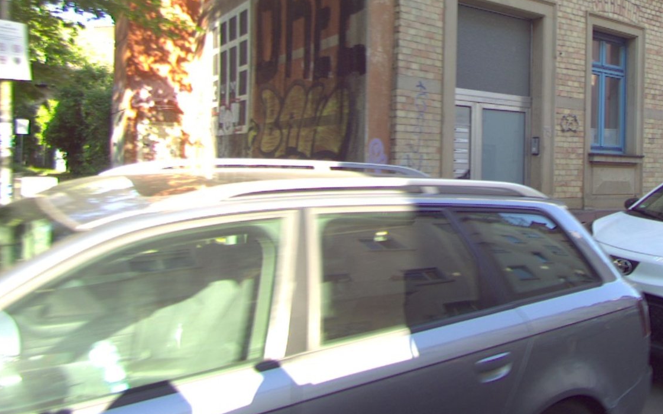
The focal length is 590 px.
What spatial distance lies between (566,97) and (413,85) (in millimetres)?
2610

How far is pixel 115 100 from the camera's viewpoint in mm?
13221

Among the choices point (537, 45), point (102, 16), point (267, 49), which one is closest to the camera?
point (102, 16)

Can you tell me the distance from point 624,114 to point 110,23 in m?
7.30

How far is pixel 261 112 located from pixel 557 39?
14.8 feet

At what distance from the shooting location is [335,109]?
705 cm

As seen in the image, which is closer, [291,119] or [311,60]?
[311,60]

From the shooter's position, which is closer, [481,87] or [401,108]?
[401,108]

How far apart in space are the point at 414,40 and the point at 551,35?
2315 millimetres

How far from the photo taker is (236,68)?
33.6 ft

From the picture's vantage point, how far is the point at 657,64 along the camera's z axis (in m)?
8.62

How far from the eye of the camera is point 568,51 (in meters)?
7.56

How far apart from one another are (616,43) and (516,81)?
8.24 feet

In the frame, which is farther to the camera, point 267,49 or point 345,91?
point 267,49

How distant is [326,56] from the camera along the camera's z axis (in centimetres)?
727

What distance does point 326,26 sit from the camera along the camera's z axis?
7.22m

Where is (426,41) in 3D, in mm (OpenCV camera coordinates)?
(1073, -1804, 6442)

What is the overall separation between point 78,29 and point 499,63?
5590mm

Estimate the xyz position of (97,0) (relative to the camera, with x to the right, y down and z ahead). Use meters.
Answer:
(-2.46, -2.13, 6.50)

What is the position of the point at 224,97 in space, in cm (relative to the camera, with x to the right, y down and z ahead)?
(-189, -192, 1082)

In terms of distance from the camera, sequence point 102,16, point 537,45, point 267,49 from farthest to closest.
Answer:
point 267,49, point 537,45, point 102,16

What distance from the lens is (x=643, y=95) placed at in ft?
27.8

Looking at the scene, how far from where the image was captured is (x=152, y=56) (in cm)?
1207
